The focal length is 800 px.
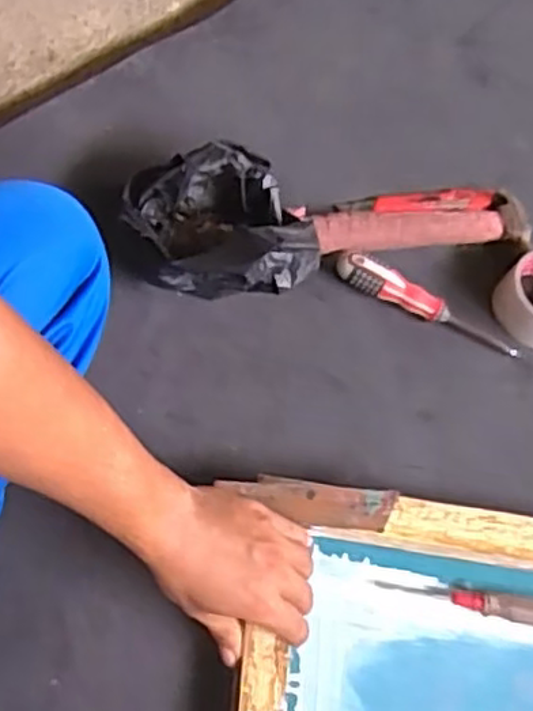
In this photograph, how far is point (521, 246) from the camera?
817 millimetres

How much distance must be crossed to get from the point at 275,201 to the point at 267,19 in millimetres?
272

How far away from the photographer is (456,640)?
685mm

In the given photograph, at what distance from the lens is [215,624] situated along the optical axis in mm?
598

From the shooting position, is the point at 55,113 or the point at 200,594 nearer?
the point at 200,594

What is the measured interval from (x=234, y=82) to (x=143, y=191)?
0.676 ft

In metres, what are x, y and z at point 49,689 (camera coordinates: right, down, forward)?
(-0.164, 0.248, 0.600)

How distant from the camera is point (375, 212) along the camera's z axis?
804 millimetres

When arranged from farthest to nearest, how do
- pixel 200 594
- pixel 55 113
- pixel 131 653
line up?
pixel 55 113 → pixel 131 653 → pixel 200 594

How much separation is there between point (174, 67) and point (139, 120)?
7.4 cm

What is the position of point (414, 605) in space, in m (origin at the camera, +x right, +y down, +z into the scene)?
(0.112, 0.197, 0.688)

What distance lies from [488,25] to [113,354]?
22.79 inches

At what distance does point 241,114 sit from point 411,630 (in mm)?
505

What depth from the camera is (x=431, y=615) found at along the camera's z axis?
2.256 ft

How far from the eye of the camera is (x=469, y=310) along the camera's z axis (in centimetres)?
79.6

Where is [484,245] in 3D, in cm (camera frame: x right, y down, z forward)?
(20.5, -11.0, 81.5)

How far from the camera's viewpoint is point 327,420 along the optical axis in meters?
0.734

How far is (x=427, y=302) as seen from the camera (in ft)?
2.548

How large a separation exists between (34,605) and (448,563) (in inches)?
13.26

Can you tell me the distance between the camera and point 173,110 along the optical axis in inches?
31.45

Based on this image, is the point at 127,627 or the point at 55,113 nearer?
the point at 127,627

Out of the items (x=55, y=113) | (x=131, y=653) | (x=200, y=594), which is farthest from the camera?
(x=55, y=113)
